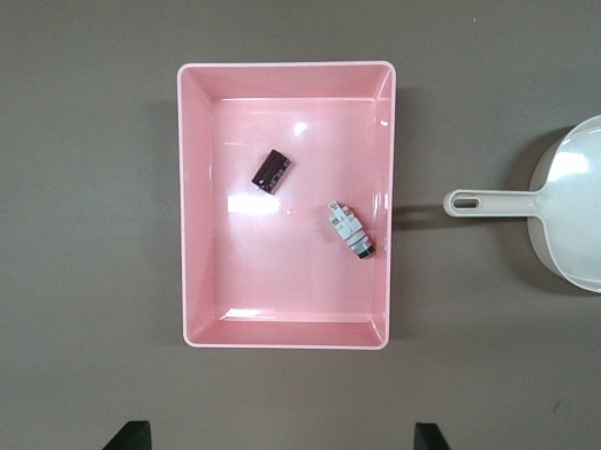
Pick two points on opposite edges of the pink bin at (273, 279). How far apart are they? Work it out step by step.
Actual span ~ 32.6 cm
Edges: (286, 63), (286, 346)
Span in pixels = 346 - 63 = 283 px
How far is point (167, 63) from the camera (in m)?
0.59
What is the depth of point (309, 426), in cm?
63.6
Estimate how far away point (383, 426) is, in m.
0.63
